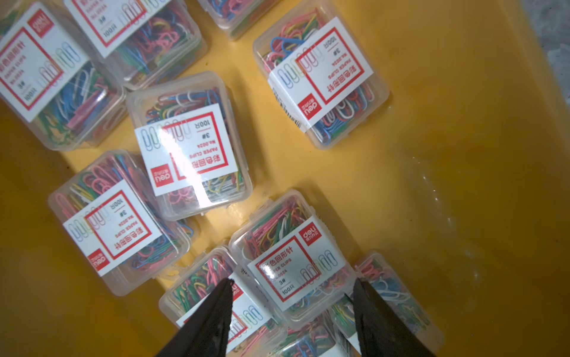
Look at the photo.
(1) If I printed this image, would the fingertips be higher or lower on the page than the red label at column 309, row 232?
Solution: lower
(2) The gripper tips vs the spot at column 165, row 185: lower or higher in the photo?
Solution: lower
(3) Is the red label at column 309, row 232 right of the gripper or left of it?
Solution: right
